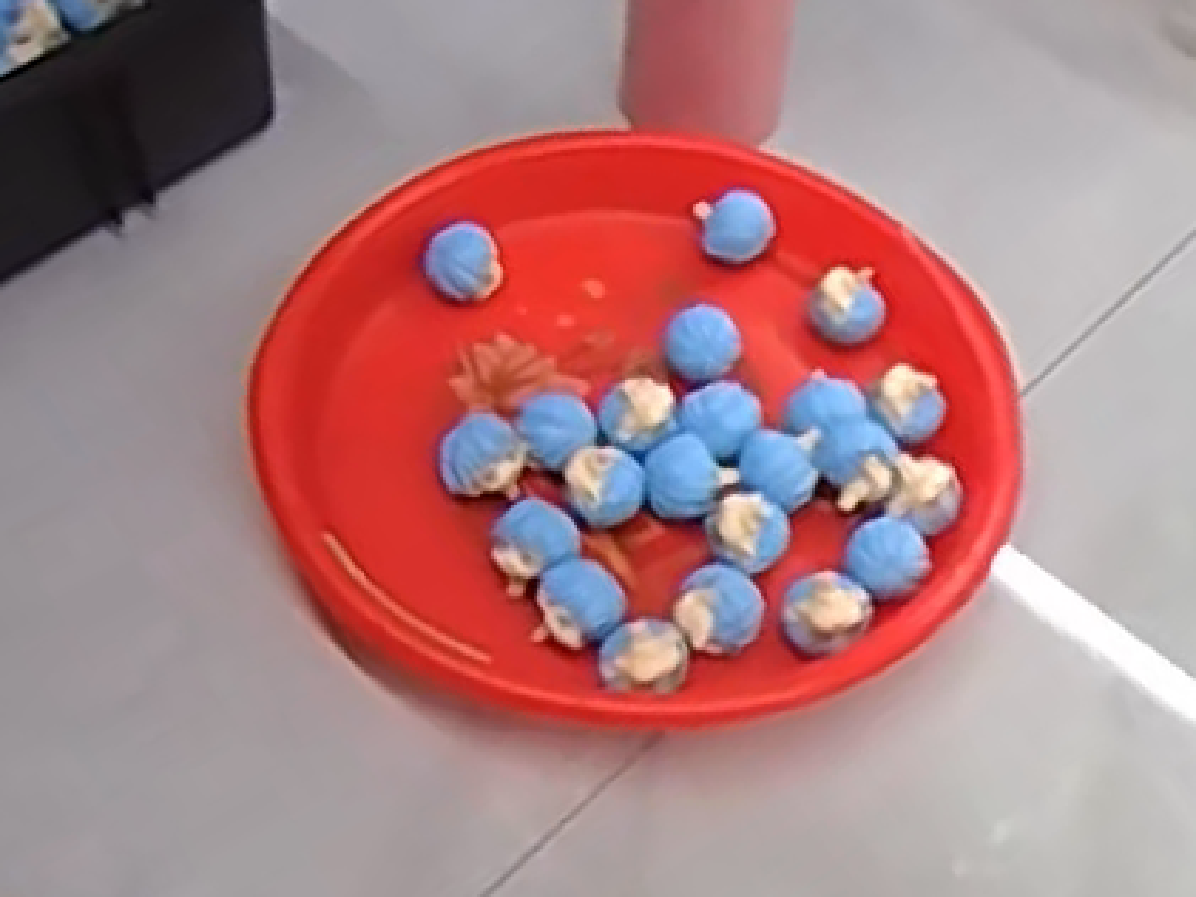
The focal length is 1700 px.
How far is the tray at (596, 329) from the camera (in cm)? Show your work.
Opposite edges: (245, 432), (1025, 432)
True size: about 27.2 cm
Size in pixels = 1025 - 245 = 780 px
Depth = focal length * true size / size in pixels = 1700 * 27.2 / 780 = 59.3 cm
